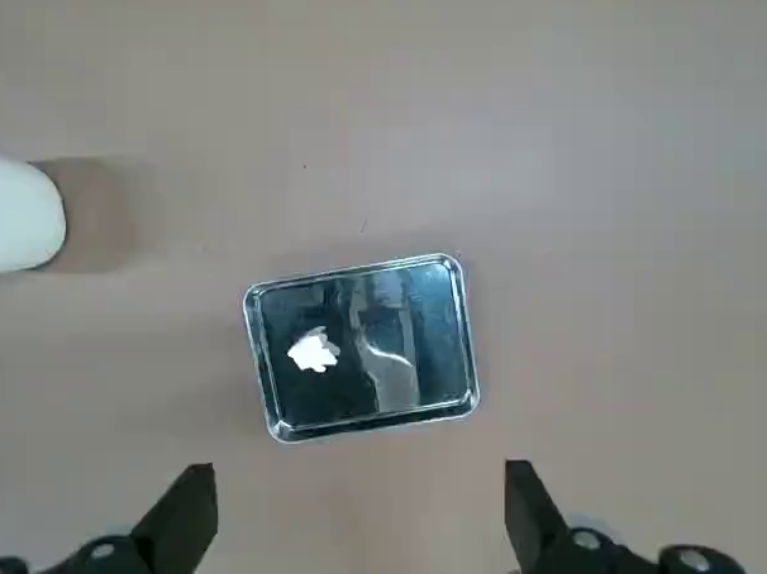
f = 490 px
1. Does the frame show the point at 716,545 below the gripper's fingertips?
yes
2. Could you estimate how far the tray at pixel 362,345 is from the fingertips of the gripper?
44.8 cm
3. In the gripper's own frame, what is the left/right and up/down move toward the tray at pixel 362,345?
left 2.9 cm, then down 6.2 cm
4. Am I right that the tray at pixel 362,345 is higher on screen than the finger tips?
yes
